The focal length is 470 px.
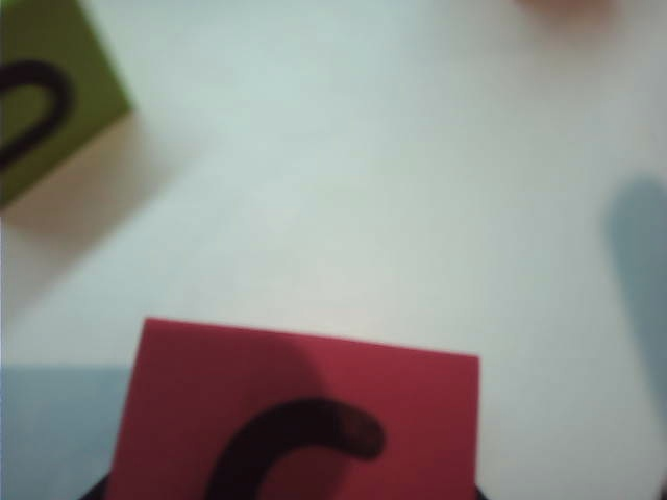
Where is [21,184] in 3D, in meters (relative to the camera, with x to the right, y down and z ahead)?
(-0.086, -0.018, 0.127)

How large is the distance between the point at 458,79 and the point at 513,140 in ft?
0.095

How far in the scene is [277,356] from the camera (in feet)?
0.230

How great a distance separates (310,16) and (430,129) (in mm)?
58

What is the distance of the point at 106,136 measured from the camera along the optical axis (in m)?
0.139

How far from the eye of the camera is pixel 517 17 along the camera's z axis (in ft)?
0.595

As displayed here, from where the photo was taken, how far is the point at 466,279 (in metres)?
0.146

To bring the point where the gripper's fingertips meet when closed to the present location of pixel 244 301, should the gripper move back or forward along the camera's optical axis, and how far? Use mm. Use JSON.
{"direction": "forward", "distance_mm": 37}

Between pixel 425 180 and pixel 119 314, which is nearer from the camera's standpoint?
pixel 119 314

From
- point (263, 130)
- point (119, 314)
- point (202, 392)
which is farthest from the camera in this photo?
point (263, 130)

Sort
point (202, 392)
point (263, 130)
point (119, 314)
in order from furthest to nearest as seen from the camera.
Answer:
1. point (263, 130)
2. point (119, 314)
3. point (202, 392)

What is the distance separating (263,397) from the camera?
6.8cm

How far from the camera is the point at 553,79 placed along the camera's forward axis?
176 millimetres

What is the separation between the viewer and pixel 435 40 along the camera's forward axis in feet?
0.562

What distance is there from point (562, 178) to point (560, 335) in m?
0.055

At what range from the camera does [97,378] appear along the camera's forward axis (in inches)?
4.73

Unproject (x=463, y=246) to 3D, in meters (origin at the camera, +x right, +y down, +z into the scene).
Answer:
(0.038, -0.002, 0.149)

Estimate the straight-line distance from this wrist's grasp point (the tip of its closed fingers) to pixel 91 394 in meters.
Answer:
0.059

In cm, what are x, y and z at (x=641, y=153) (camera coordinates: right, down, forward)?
(10.9, -3.6, 17.3)

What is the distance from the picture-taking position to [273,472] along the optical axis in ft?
0.217

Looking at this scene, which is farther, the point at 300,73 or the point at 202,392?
the point at 300,73

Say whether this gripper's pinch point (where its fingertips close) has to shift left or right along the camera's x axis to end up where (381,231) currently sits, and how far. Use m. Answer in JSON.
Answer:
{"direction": "right", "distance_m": 0.021}

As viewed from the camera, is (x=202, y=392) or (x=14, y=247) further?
(x=14, y=247)

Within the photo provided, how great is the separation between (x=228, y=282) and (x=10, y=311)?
5.4cm

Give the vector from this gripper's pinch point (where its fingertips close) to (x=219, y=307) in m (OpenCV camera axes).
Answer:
(-0.025, -0.022, 0.036)

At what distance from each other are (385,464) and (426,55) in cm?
14.4

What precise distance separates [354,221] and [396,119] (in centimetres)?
4.0
